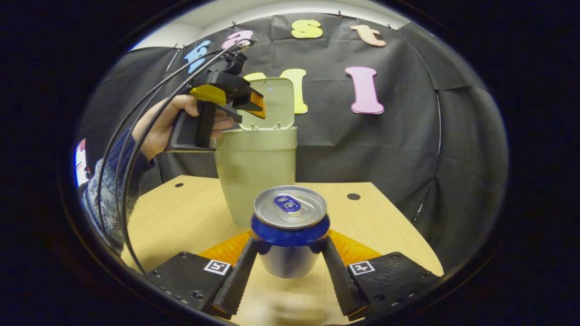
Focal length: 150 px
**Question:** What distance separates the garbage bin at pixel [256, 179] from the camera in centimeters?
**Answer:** 31.1

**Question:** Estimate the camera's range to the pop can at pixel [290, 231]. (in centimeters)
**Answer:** 9.1

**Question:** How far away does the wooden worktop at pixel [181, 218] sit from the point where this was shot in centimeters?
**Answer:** 36.2

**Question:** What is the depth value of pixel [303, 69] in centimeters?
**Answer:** 56.4

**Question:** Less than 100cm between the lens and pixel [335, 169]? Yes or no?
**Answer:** Yes.

